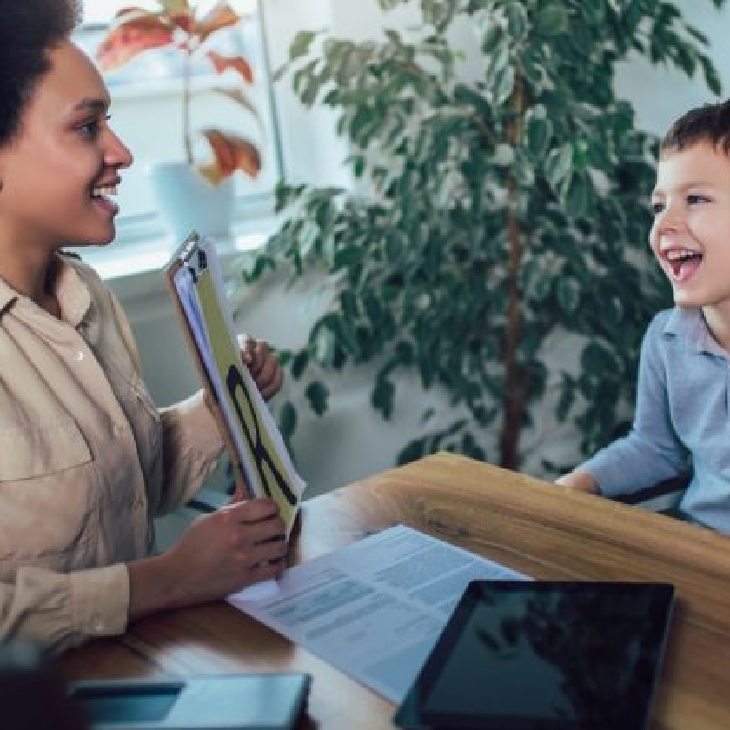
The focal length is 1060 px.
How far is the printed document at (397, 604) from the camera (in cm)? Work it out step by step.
Endpoints: (230, 602), (526, 578)
Physical size ~ 29.0 cm
Size in the image = sqrt((526 - 230)**2 + (602 - 578)**2) = 297 px
Distance from the camera = focal length * physical size / size in the image = 1060 * 29.0 / 297 = 103.5 cm
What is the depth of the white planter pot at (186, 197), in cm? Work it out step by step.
Endpoints: (152, 197), (234, 197)
Physical size ~ 17.6 cm
Size in the image = 234 - 152 = 82 px
Distance from the camera = focal length * physical size / size in the image = 1060 * 17.6 / 82 = 227.5 cm
